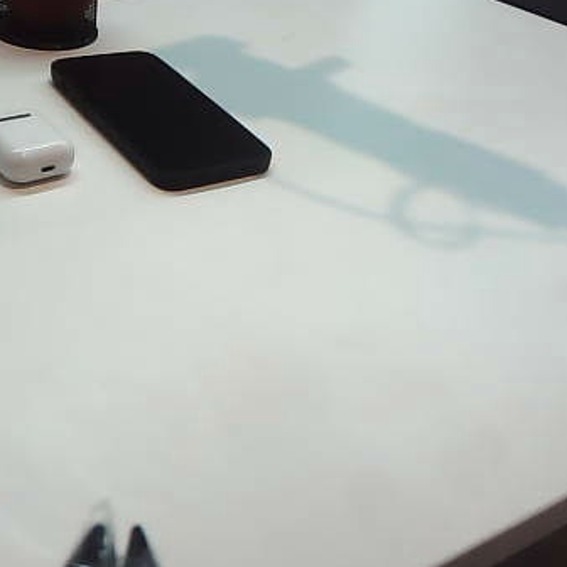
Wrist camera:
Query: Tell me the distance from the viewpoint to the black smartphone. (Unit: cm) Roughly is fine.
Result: approx. 46 cm
